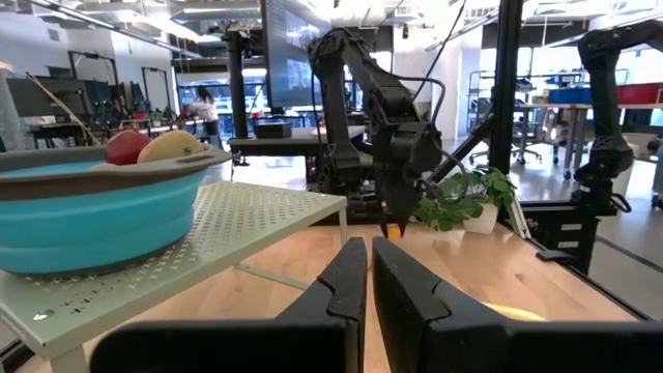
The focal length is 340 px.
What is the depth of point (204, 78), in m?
5.171
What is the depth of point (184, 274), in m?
0.243
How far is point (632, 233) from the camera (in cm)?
263.4
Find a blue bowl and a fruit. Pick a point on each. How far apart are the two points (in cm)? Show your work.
Blue bowl: pixel (88, 231), depth ≈ 21.8 cm
Fruit: pixel (176, 144), depth ≈ 29.6 cm
Difference across the image ≈ 7.1 cm
Depth difference = 29.6 - 21.8 = 7.8 cm
Straight-line distance = sqrt(difference across the image^2 + depth difference^2) = sqrt(7.1^2 + 7.8^2) = 10.5 cm
